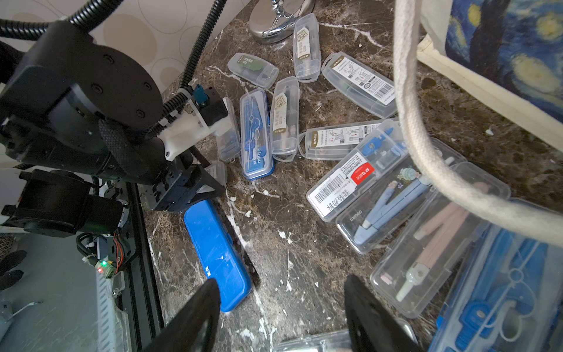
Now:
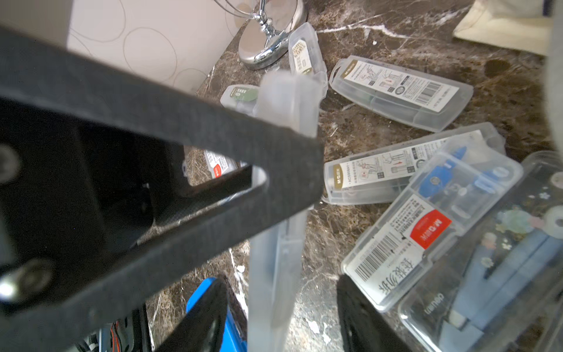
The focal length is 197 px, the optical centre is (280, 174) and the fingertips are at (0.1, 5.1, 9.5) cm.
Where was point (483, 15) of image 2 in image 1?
[430, 45]
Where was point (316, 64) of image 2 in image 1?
[313, 52]
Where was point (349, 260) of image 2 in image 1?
[312, 191]
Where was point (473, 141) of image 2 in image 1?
[399, 126]
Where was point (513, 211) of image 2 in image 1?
[408, 168]
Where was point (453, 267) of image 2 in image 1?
[370, 197]
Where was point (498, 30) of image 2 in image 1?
[435, 58]
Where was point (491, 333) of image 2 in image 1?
[380, 230]
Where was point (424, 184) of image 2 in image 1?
[364, 146]
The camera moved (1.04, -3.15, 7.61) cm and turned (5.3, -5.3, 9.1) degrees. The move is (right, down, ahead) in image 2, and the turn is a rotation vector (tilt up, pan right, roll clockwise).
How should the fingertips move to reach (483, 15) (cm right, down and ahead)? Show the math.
Same point in image 1: (430, 45)
Lens distortion: small
Corrected for the turn = (430, 45) rotated by (-5.3, 5.3, -9.1) degrees = (428, 38)
Shift in x = 428 − 483 = -55 px
Pixels from centre = 428 − 280 = 148 px
Depth = (focal length × move right − pixels from centre × move ahead) ÷ shift = (197 × 1.04 − 148 × 7.61) ÷ (-55) = (204.88 − 1126.28) ÷ (-55) = -921.4 ÷ (-55) = 16.8 cm
Right of the camera ≈ 17.5 cm
Down from the camera ≈ -12.7 cm
Offset = (right, down, depth) − fingertips = (17.5, -12.7, 16.8) − (0.1, 5.1, 9.5) = (17.4, -17.8, 7.3) cm
Between the fingers? no
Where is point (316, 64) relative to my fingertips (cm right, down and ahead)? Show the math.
Same point in image 1: (313, 52)
Lens distortion: small
Corrected for the turn = (313, 52) rotated by (-5.3, 5.3, -9.1) degrees = (312, 69)
Shift in y = 69 − 64 = 5 px, too small to triangulate
Depth ≈ 26.1 cm
Right of the camera ≈ 4.8 cm
Down from the camera ≈ -13.6 cm
Offset = (right, down, depth) − fingertips = (4.8, -13.6, 26.1) − (0.1, 5.1, 9.5) = (4.7, -18.7, 16.6) cm
Between the fingers? no
